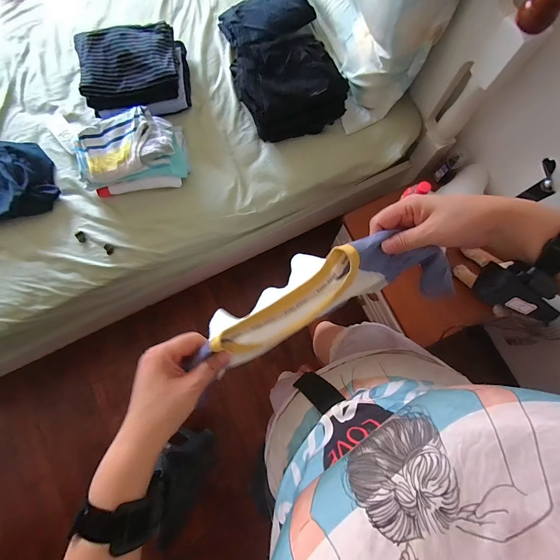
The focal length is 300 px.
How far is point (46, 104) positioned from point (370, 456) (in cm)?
114.5

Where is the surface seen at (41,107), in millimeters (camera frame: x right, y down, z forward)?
(-671, -485, 844)

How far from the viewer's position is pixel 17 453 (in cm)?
117.4

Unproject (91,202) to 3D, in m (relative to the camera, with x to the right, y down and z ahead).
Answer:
(-0.506, -0.209, 0.806)

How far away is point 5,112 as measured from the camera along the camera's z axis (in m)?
0.843

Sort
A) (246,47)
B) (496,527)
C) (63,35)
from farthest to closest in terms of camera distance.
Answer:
(63,35) → (246,47) → (496,527)

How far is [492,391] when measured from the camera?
204 mm

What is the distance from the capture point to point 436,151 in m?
0.841

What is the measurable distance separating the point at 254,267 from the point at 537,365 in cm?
105.9

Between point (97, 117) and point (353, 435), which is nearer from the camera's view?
point (353, 435)

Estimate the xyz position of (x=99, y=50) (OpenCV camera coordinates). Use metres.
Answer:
(-0.449, -0.572, 0.748)

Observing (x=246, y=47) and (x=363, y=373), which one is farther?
(x=246, y=47)

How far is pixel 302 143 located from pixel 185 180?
0.339m

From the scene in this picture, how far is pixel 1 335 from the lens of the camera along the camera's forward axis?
787mm

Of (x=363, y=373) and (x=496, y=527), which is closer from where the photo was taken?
(x=496, y=527)

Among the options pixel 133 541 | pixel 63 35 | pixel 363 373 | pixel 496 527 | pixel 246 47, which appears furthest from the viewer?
pixel 63 35

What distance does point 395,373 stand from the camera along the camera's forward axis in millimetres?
357

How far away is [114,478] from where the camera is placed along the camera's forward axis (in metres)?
0.250

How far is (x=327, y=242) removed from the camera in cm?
105.2

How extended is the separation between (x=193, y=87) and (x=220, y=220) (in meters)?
0.382

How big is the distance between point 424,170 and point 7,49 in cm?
126.1

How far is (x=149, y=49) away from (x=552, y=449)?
101.8 centimetres

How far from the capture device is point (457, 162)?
2.692 ft
